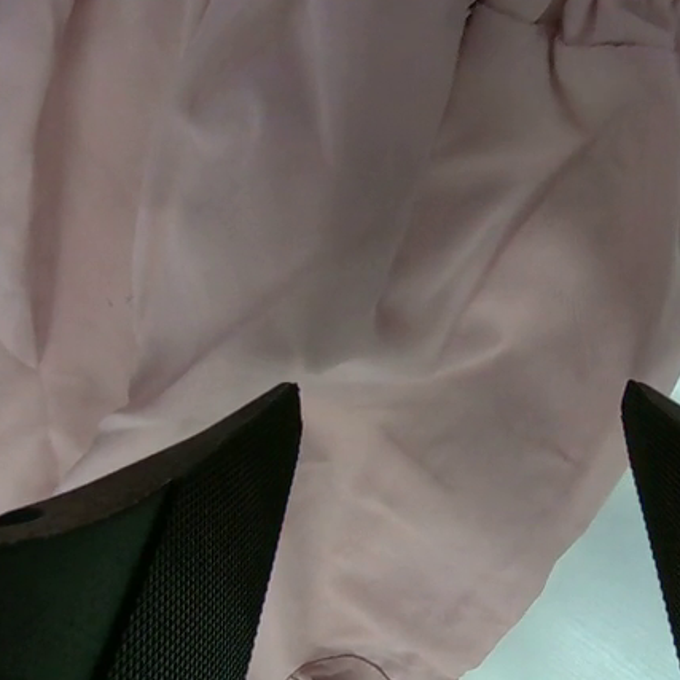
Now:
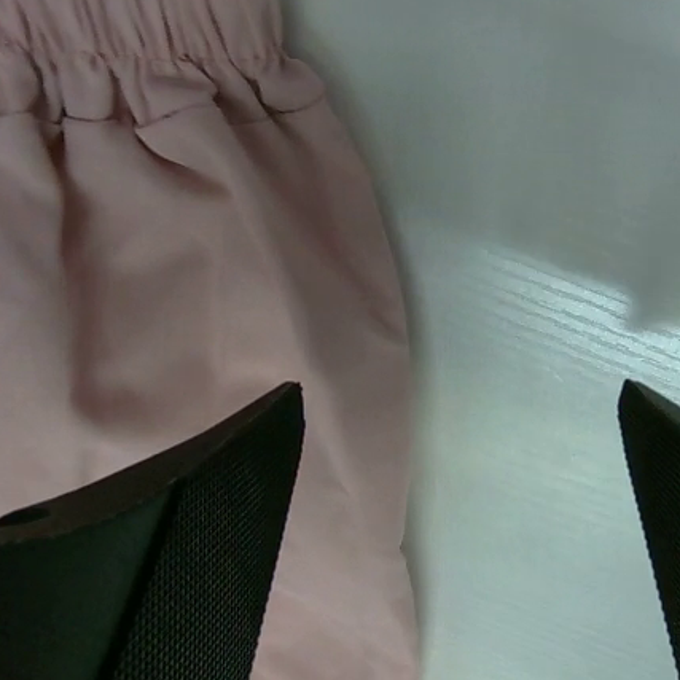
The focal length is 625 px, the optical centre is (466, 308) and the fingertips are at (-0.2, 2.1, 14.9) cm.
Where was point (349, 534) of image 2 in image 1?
[546, 495]
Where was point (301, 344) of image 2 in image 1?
[575, 302]
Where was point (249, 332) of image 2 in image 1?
[529, 275]
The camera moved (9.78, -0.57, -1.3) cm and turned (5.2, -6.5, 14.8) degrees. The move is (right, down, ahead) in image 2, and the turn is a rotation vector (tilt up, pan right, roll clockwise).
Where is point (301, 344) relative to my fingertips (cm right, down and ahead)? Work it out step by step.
In image 1: (575, 302)
Lens distortion: small
Corrected for the turn = (575, 302) rotated by (-5.2, 6.5, -14.8) degrees = (651, 321)
Parallax in x = 651 − 301 = 350 px
Pixels from centre = 651 − 466 = 185 px
Depth = (focal length × move right − pixels from centre × move ahead) / parallax = (625 × 9.78 − 185 × (-1.3)) / 350 = (6112.5 − (-240.5)) / 350 = 6353 / 350 = 18.2 cm
Right of the camera = (x − centre x) × depth / focal length = (301 − 466) × 18.2 / 625 = -4.8 cm
Down from the camera = (y − centre y) × depth / focal length = (344 − 308) × 18.2 / 625 = 1.0 cm
From the fingertips = (right, down, depth) − fingertips = (-4.8, 1.0, 18.2) − (-0.2, 2.1, 14.9) = (-4.6, -1.1, 3.3) cm
Between the fingers? no
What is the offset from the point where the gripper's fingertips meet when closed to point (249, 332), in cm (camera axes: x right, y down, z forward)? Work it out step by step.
In image 1: (529, 275)
Lens distortion: small
Corrected for the turn = (529, 275) rotated by (-5.2, 6.5, -14.8) degrees = (597, 307)
Parallax in x = 597 − 249 = 348 px
Pixels from centre = 597 − 466 = 131 px
Depth = (focal length × move right − pixels from centre × move ahead) / parallax = (625 × 9.78 − 131 × (-1.3)) / 348 = (6112.5 − (-170.3)) / 348 = 6282.8 / 348 = 18.1 cm
Right of the camera = (x − centre x) × depth / focal length = (249 − 466) × 18.1 / 625 = -6.3 cm
Down from the camera = (y − centre y) × depth / focal length = (332 − 308) × 18.1 / 625 = 0.7 cm
From the fingertips = (right, down, depth) − fingertips = (-6.3, 0.7, 18.1) − (-0.2, 2.1, 14.9) = (-6.1, -1.4, 3.2) cm
Between the fingers? no
